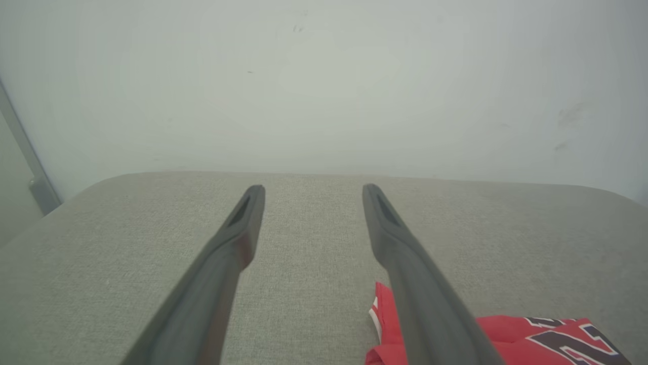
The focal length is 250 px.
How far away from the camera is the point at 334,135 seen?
25.13 inches

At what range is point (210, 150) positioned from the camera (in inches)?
25.57

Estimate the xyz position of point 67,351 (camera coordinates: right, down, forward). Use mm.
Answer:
(-214, 147, 188)

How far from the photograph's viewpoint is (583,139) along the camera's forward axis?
0.663 m

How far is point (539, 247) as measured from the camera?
0.319 meters

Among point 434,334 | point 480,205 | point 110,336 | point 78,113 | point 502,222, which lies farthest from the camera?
point 78,113

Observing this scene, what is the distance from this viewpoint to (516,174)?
2.347 feet

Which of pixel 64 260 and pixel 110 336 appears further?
pixel 64 260

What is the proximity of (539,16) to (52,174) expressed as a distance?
1328 mm

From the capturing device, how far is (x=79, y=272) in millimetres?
257

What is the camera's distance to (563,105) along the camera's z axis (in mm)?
618

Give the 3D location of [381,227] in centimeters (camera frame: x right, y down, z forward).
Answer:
(1.9, 1.7, 8.2)

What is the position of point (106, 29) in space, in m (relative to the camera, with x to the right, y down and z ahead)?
(-0.472, -0.317, 0.510)

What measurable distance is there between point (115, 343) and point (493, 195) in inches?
21.61

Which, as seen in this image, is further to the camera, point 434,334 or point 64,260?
point 64,260

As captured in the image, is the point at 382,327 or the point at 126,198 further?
the point at 126,198

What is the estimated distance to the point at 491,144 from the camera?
2.192 ft

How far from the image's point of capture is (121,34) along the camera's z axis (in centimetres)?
51.6

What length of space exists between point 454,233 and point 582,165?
2.319 feet

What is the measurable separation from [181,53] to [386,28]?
0.452 metres

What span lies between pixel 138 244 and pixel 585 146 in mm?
1063

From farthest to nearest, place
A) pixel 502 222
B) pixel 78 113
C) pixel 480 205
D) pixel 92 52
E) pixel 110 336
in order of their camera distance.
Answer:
pixel 78 113 > pixel 92 52 > pixel 480 205 > pixel 502 222 > pixel 110 336

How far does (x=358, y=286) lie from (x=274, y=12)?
21.15 inches
